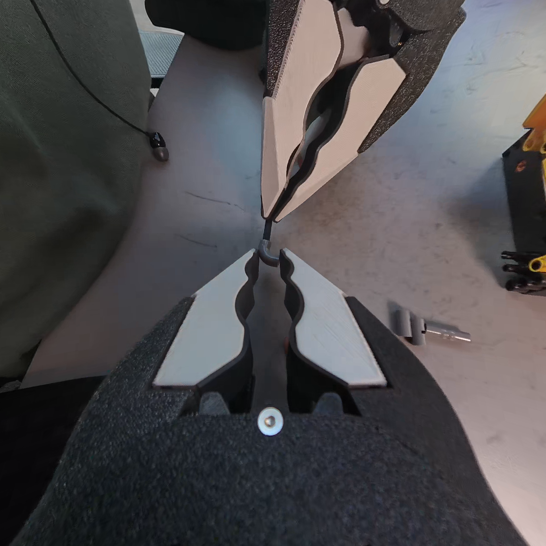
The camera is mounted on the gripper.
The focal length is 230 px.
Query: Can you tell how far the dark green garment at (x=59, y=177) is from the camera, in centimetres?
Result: 14.7 centimetres
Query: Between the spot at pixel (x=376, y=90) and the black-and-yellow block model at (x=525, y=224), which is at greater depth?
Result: the black-and-yellow block model at (x=525, y=224)
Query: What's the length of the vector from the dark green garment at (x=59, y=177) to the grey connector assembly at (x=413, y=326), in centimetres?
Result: 24.2 centimetres
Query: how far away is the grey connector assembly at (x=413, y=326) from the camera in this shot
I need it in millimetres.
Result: 139 millimetres
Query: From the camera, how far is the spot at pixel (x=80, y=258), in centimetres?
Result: 16.9 centimetres
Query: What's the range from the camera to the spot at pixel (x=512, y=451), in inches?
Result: 4.8 inches
